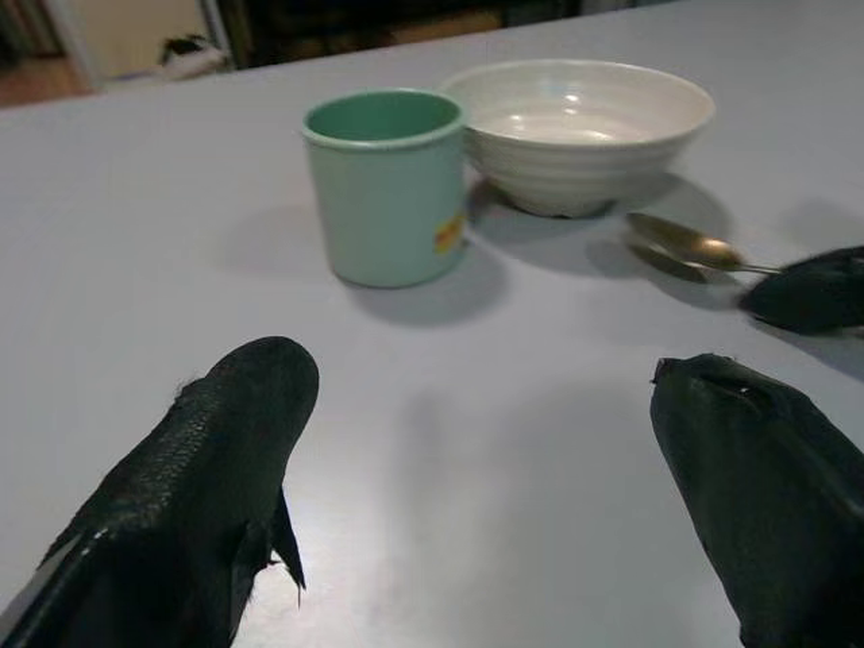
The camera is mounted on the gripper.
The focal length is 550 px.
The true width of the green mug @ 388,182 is 0.081 m.
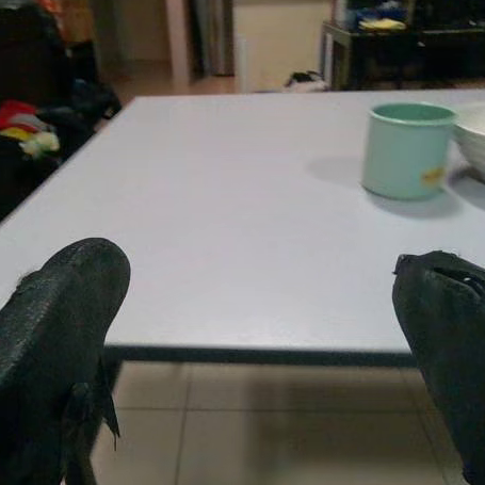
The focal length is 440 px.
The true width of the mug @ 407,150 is 0.075 m.
